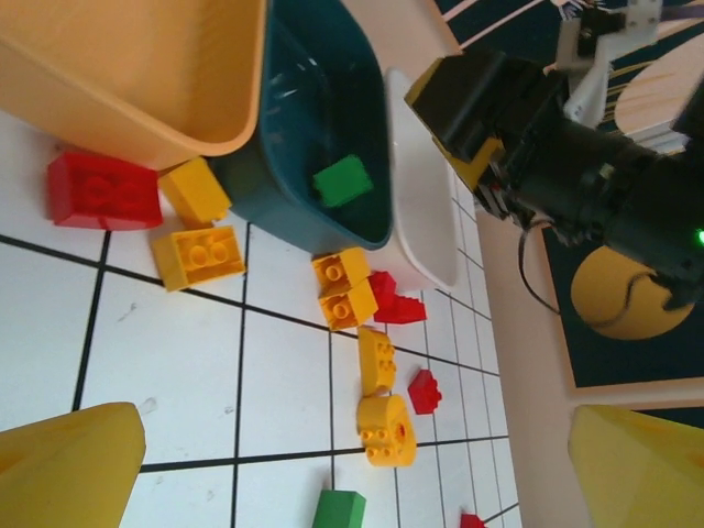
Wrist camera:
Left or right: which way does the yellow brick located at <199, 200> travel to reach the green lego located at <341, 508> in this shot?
Right.
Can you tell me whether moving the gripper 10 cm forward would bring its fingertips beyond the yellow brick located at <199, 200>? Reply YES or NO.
NO.
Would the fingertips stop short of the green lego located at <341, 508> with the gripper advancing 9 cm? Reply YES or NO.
YES.
